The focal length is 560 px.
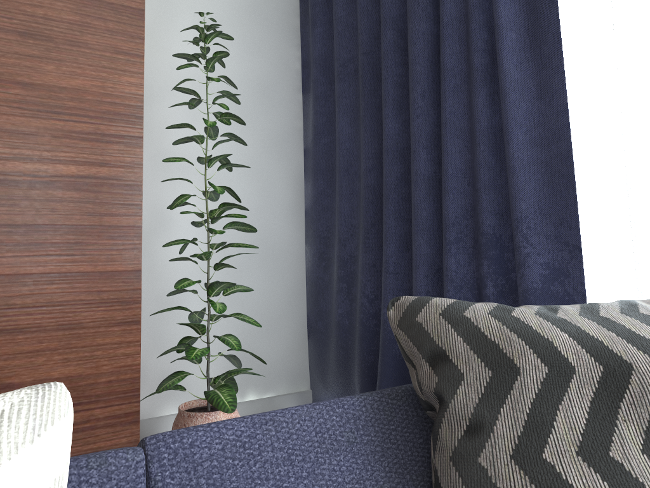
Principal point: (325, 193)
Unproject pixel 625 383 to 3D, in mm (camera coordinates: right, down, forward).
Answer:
(407, 256, 759)

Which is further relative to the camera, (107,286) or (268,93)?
(268,93)

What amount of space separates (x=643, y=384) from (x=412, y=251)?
1.54 meters

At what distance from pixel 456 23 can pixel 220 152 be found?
52.0 inches

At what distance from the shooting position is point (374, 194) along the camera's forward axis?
2597mm

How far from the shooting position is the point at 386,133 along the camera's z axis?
97.2 inches

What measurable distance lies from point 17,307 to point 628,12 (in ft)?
6.23

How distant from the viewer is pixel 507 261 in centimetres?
202

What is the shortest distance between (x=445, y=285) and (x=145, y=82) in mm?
1678

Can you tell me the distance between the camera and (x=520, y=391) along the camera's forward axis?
765 mm

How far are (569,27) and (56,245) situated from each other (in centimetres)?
174

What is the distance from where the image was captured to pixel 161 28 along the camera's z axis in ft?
9.04

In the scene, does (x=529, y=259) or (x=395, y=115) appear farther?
(x=395, y=115)

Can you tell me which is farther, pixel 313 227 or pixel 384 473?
pixel 313 227

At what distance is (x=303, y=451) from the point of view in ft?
2.47

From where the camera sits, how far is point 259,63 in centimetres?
304

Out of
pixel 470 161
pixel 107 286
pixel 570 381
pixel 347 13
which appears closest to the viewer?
pixel 570 381

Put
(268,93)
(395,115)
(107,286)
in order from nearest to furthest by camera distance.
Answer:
(107,286), (395,115), (268,93)

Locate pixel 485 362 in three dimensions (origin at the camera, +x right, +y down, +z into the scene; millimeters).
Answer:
(228, 239, 796)

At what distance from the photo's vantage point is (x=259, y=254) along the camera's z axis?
292 centimetres

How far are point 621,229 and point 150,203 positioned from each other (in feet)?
6.43

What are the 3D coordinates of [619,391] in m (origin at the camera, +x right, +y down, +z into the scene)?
(0.40, 0.27, 0.75)

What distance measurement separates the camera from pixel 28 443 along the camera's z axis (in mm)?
483
